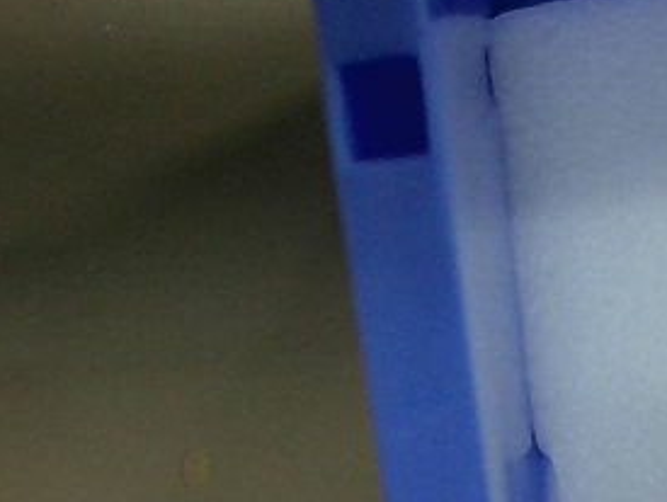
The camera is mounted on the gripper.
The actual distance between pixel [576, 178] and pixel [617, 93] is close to 18 mm.
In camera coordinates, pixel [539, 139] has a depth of 221 mm.
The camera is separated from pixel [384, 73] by 111 mm.
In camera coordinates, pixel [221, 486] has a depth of 271 mm.
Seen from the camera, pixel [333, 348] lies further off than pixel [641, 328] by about 36 mm.
